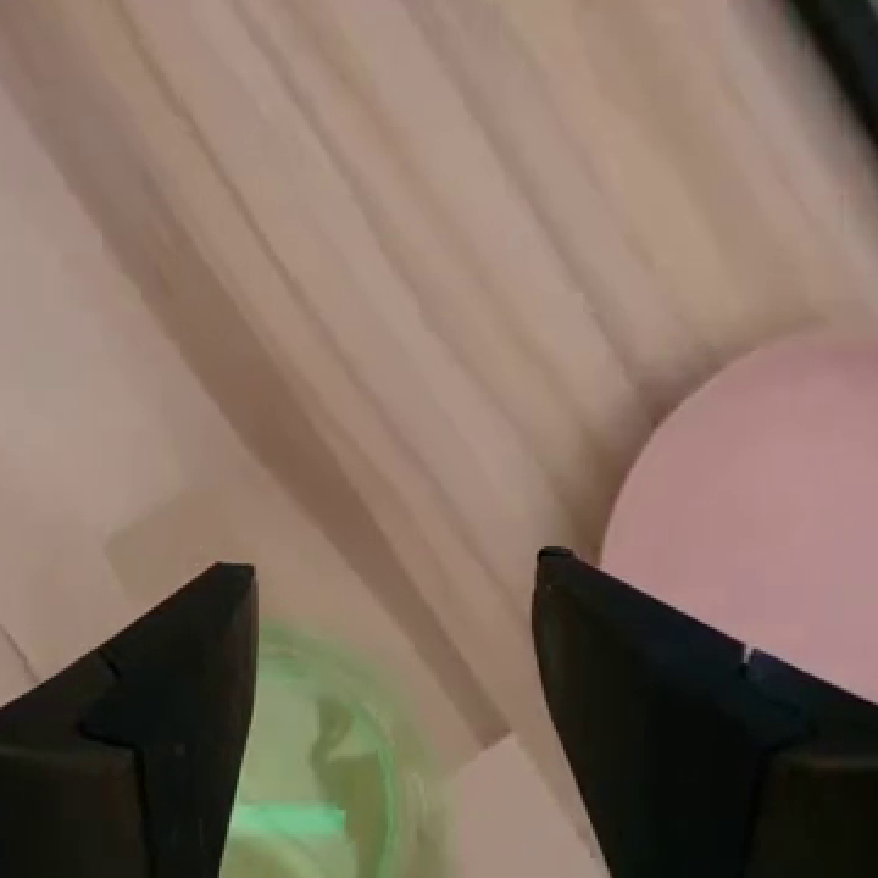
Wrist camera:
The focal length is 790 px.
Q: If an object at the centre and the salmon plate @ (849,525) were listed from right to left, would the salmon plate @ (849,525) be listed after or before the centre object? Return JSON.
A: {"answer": "before"}
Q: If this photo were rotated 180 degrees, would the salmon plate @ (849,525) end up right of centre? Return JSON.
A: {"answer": "no"}
